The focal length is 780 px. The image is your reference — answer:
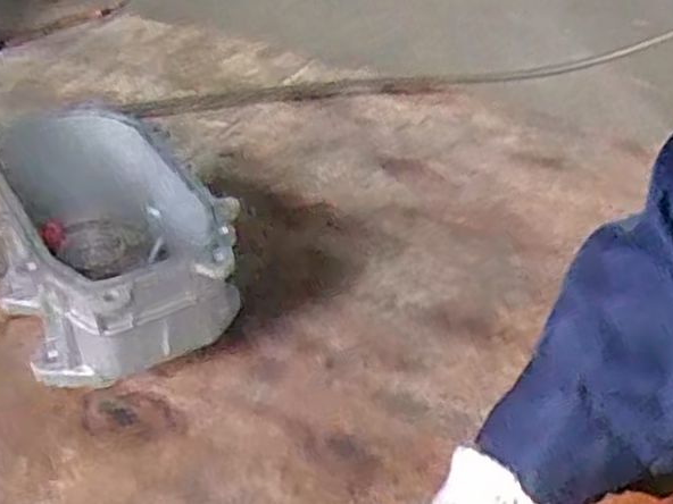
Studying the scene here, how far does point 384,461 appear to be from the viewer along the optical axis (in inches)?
23.52

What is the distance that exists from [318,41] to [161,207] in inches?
37.96

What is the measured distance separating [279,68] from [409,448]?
25.68 inches

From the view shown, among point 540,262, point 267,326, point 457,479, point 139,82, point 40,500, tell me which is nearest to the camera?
point 457,479

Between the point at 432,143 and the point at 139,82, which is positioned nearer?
the point at 432,143

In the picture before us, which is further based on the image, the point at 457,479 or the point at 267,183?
the point at 267,183

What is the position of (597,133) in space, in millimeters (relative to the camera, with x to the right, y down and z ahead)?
(325, -148, 965)

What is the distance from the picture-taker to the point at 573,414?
35.3cm

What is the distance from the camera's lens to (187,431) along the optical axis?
0.61 m

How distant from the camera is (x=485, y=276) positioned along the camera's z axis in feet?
2.51

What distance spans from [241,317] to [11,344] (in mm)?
193

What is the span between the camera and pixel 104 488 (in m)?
0.57

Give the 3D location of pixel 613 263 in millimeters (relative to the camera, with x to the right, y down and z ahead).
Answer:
(132, 6, 369)

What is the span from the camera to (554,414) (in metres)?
0.36

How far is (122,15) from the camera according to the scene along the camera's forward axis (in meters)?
1.23

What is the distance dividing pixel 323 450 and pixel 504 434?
0.25 m

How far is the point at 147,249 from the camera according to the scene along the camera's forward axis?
2.534 feet

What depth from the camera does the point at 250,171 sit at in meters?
0.90

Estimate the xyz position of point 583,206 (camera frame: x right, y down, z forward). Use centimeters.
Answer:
(27.2, -5.1, 85.2)

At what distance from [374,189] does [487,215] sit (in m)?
0.13

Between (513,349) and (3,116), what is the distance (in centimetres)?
70.9

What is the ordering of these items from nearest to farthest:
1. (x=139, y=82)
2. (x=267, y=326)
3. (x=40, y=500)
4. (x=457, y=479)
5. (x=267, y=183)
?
(x=457, y=479), (x=40, y=500), (x=267, y=326), (x=267, y=183), (x=139, y=82)

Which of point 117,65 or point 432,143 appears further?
point 117,65
